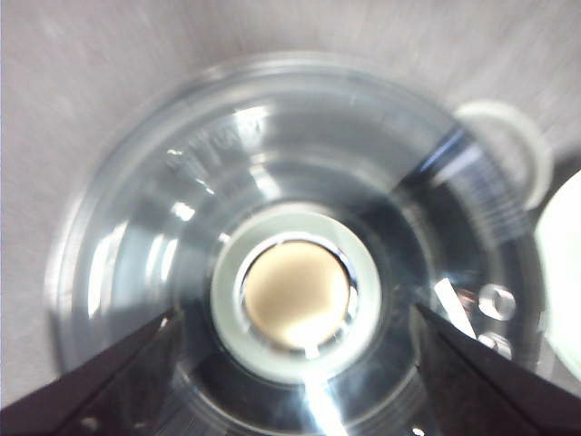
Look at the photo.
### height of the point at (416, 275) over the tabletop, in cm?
approximately 5.0 cm

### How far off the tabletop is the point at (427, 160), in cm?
approximately 12.3 cm

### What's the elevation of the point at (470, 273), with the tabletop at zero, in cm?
approximately 12.6 cm

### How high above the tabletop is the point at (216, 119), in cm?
approximately 13.6 cm

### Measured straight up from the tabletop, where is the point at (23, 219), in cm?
approximately 0.0 cm

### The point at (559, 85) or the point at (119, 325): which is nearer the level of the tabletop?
the point at (559, 85)

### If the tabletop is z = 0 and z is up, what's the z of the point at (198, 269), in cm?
approximately 4.9 cm

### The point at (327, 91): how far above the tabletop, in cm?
approximately 13.9 cm

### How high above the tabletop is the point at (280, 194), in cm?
approximately 4.7 cm

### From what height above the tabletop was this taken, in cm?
approximately 35.0 cm

